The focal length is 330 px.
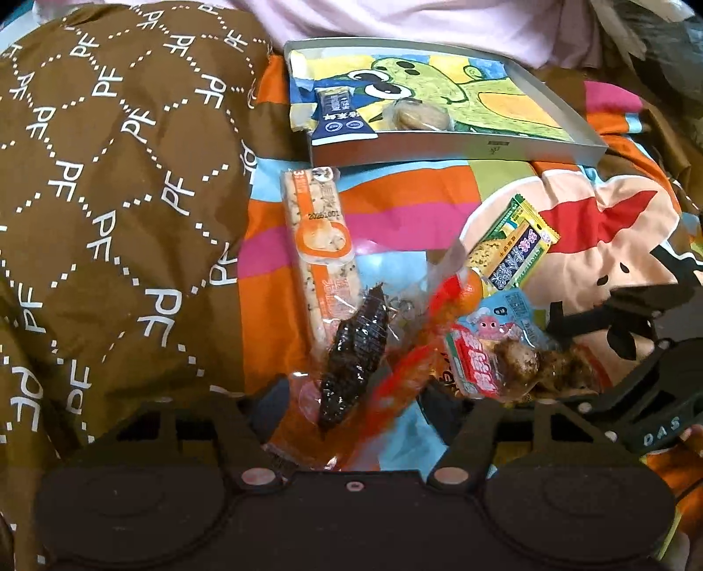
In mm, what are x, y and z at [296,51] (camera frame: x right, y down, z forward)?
(-76, -329, 331)

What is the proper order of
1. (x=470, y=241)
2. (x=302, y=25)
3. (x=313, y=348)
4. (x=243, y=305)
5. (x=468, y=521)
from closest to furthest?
(x=468, y=521) → (x=313, y=348) → (x=243, y=305) → (x=470, y=241) → (x=302, y=25)

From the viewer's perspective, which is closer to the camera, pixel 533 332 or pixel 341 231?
pixel 341 231

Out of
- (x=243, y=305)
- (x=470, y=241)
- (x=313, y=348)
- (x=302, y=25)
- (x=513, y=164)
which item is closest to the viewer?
(x=313, y=348)

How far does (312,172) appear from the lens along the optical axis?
0.674 ft

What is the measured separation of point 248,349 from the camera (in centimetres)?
19.5

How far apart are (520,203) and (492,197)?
2.9 centimetres

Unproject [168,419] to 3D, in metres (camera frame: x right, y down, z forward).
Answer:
(-0.054, 0.034, 0.081)

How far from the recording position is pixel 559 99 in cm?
32.2

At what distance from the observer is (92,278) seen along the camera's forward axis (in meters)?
0.15

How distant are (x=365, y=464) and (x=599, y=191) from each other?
15.38 inches

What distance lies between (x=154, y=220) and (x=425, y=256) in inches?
7.41

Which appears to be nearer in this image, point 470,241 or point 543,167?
point 470,241

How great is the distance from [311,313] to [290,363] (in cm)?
3.4

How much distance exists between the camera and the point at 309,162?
27.9 cm

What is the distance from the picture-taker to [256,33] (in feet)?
0.86

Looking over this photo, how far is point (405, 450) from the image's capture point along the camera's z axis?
0.17m

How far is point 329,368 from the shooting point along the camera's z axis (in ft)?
0.56

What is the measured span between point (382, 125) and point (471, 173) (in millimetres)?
96

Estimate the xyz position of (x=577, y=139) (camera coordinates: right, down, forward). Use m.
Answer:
(0.289, -0.214, 0.316)

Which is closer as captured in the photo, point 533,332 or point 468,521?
point 468,521

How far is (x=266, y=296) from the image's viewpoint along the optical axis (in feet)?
0.68

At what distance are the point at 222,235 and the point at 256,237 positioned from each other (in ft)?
0.09
